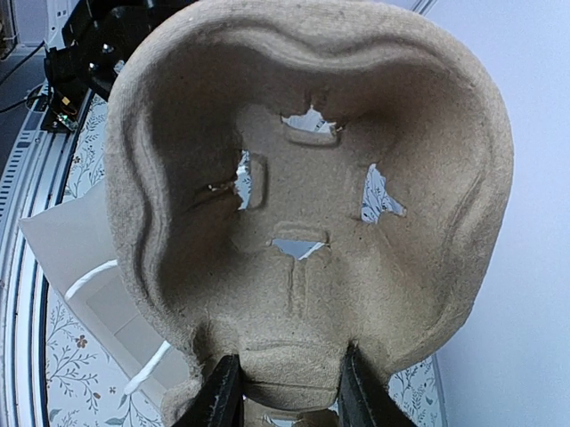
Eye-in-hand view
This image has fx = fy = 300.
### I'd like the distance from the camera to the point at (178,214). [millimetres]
Roughly 76 millimetres.

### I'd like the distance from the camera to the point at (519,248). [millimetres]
Roughly 433 millimetres.

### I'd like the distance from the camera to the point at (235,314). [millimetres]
Roughly 89 millimetres.

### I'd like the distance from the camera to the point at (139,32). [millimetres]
Roughly 128 millimetres.

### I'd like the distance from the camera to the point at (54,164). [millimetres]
Roughly 430 millimetres.

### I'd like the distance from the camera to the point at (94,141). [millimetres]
Roughly 483 millimetres.

